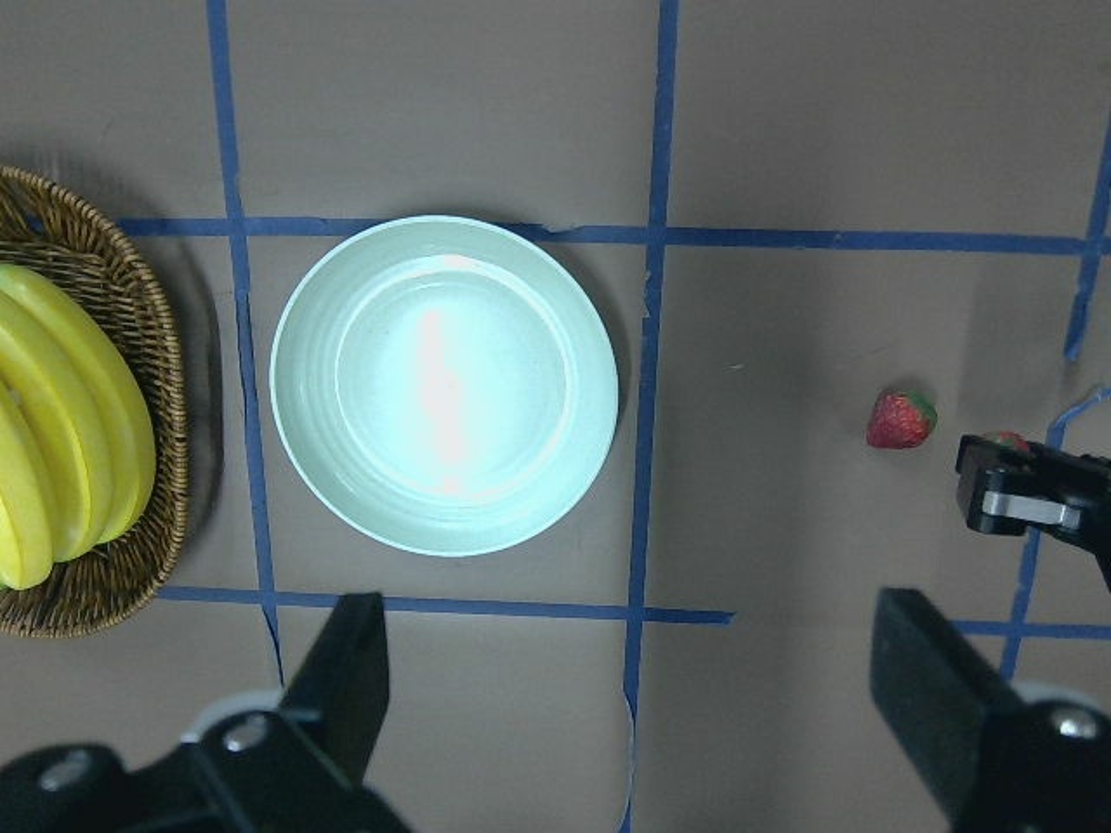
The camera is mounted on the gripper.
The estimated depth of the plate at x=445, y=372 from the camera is 0.47 m.
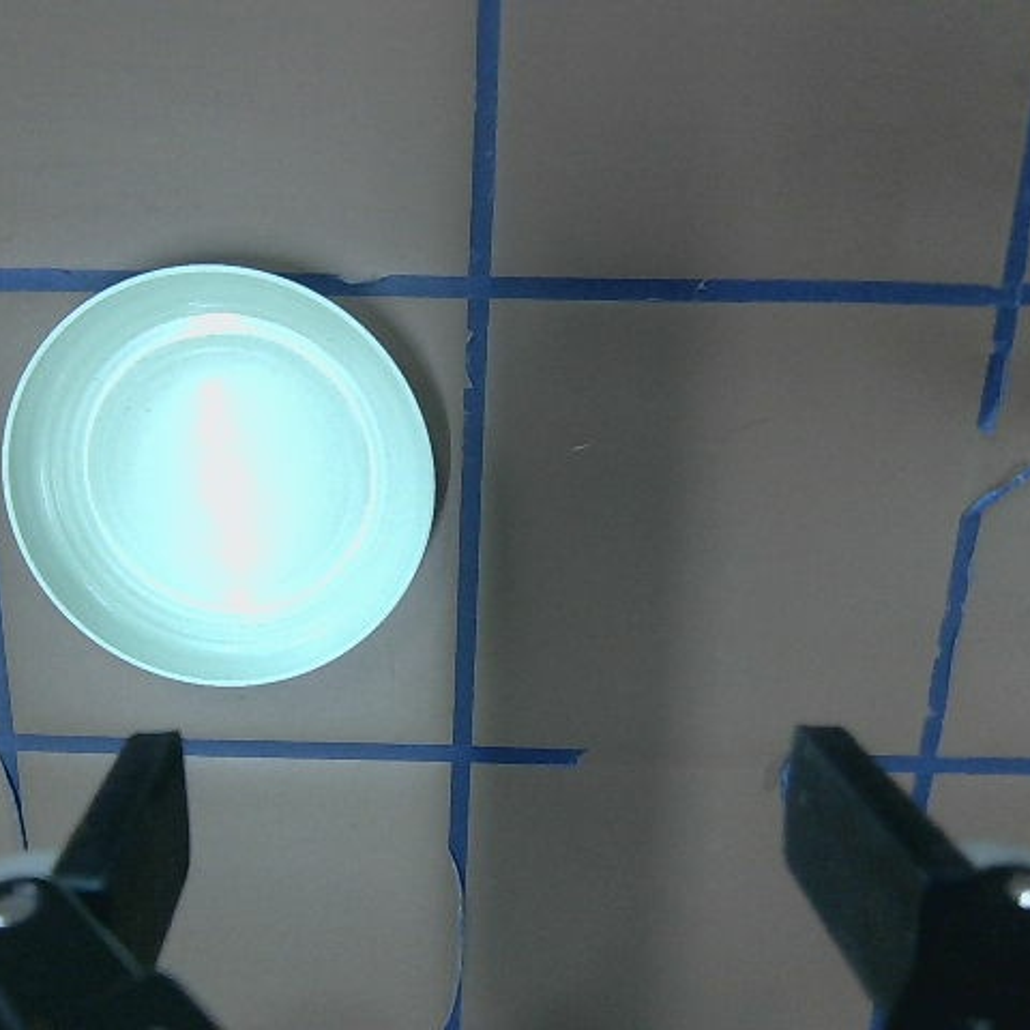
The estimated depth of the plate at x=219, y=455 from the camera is 0.47 m.
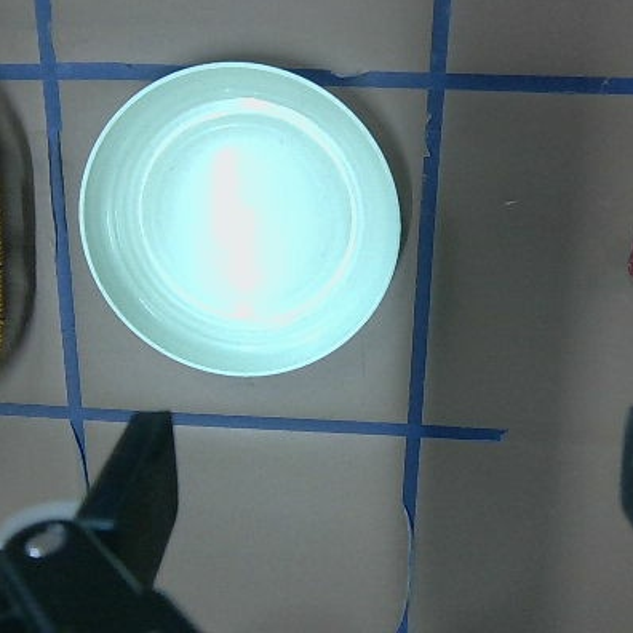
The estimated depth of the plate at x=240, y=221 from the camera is 0.47 m.
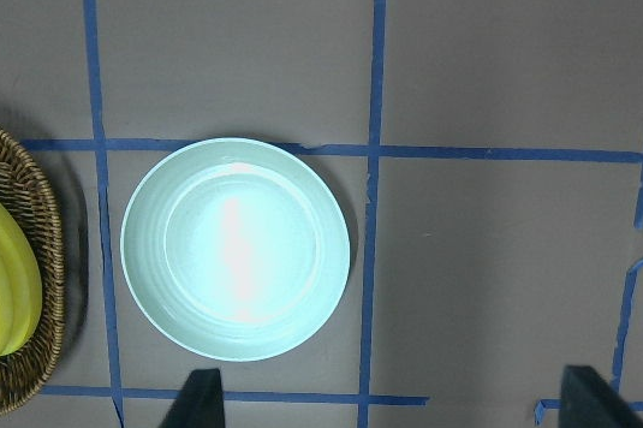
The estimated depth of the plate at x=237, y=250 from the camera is 0.50 m.
